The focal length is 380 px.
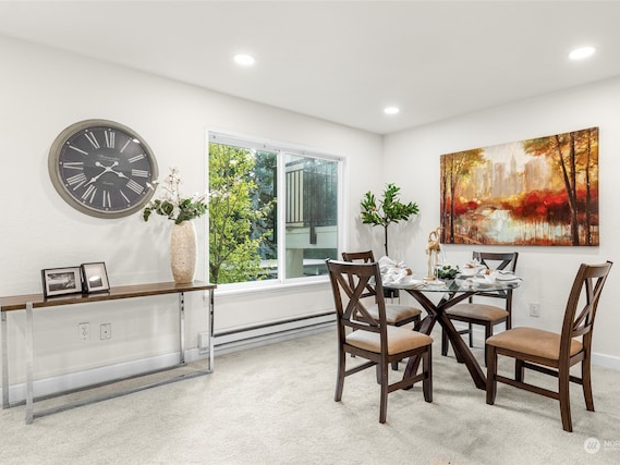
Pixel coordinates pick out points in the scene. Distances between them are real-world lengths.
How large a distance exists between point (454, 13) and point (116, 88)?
2.57 meters

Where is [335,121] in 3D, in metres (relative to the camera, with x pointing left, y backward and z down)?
(-0.31, -4.66, -1.35)

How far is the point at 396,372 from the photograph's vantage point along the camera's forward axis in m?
3.21

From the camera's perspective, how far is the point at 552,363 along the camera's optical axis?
2268 millimetres

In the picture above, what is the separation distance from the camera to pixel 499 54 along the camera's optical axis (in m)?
2.87

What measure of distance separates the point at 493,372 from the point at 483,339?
5.59ft

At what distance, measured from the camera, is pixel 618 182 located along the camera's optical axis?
3247 mm

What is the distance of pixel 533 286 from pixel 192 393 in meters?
3.27

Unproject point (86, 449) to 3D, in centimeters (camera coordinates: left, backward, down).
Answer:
(120, -209, 117)

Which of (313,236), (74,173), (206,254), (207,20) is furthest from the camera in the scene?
(313,236)

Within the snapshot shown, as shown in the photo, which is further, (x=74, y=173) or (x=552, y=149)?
(x=552, y=149)

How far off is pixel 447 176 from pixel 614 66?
1.78 m

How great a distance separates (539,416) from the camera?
2.39m

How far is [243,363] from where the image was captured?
11.3 ft

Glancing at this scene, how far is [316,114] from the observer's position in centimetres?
440

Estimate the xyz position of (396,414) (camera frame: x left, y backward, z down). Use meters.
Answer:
(-0.55, -2.44, 1.16)

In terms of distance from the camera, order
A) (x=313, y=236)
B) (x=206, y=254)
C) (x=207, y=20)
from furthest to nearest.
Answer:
(x=313, y=236) → (x=206, y=254) → (x=207, y=20)

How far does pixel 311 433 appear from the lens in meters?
2.22

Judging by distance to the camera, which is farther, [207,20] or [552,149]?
[552,149]

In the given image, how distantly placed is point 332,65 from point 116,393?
2.96m

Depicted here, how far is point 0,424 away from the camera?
2.36 metres

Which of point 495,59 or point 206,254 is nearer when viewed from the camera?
point 495,59

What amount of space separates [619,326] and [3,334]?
4.72m
